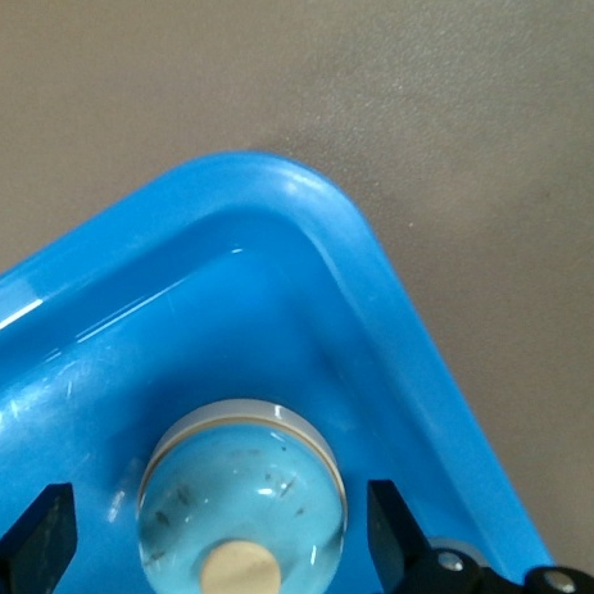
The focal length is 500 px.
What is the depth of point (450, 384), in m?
0.126
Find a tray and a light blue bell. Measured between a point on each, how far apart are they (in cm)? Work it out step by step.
Tray: pixel (263, 173), depth ≈ 11.9 cm
Light blue bell: pixel (248, 462), depth ≈ 12.8 cm
Offset in the image plane ≈ 7.2 cm
Depth offset = 12.8 - 11.9 = 0.9 cm
Distance = sqrt(offset in the image plane^2 + depth offset^2) = sqrt(7.2^2 + 0.9^2) = 7.3 cm
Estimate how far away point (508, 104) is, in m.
0.149
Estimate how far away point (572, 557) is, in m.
0.168
